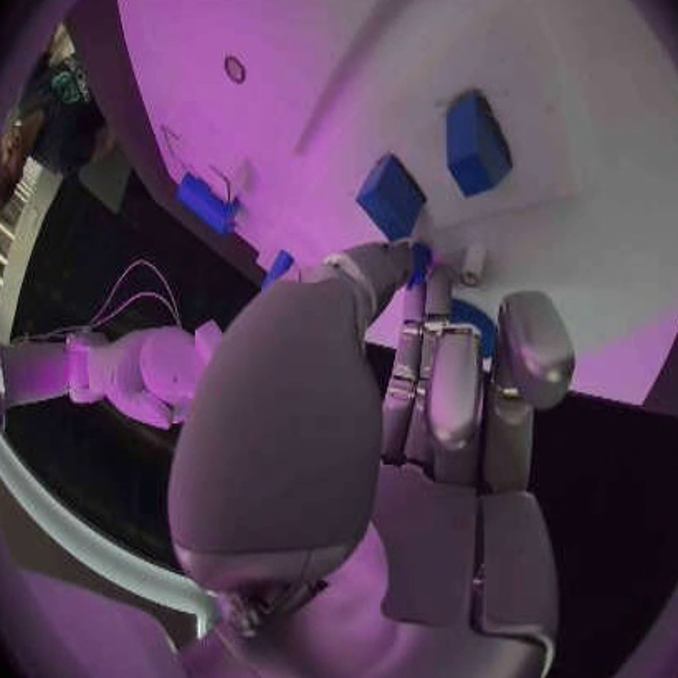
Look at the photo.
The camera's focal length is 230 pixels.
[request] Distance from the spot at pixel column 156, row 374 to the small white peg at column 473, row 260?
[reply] I get 13.7 in.
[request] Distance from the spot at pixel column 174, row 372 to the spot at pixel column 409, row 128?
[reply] I get 13.2 in.
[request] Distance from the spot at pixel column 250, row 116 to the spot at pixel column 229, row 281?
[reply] I get 29.8 in.
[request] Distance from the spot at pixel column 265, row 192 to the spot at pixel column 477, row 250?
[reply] I get 6.1 in.
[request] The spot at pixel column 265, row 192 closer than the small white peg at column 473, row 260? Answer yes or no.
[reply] no
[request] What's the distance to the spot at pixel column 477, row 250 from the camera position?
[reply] It's roughly 3.4 in from the lens.
